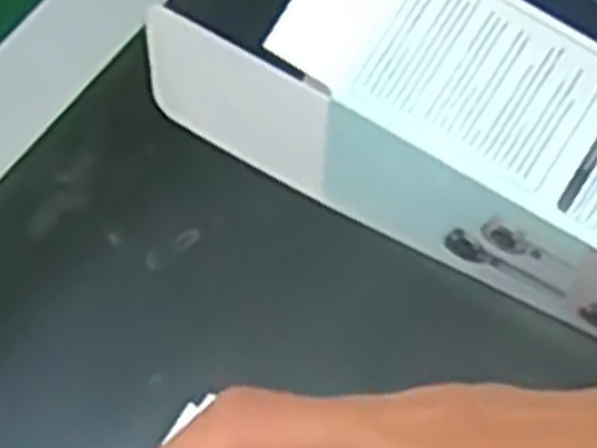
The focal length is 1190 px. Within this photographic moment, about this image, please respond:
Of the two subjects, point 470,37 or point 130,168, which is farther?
point 130,168

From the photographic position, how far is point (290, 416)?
25.3cm

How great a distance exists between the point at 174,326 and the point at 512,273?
0.121m

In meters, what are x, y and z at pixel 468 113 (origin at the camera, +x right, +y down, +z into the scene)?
(0.052, -0.034, 0.362)

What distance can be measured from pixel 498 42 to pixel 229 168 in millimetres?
111

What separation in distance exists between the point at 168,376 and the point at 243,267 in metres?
0.047

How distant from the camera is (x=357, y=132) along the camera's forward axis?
0.376 meters

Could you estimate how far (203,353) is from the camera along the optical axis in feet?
1.387

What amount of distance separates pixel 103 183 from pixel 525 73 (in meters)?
0.156

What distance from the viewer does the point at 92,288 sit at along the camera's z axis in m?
0.424

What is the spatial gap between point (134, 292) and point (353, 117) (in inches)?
4.20

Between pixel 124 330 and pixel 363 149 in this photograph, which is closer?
pixel 363 149

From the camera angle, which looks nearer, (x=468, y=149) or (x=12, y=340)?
(x=468, y=149)

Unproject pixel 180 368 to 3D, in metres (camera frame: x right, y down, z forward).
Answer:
(-0.041, 0.051, 0.423)

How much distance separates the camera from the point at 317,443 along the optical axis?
249 mm

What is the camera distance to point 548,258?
364 mm

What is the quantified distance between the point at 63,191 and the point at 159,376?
0.073 m

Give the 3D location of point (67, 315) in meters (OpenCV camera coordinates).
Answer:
(-0.080, 0.032, 0.425)

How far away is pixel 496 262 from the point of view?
0.384 m

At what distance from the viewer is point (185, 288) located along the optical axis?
42.2 centimetres

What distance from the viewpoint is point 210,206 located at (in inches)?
16.62
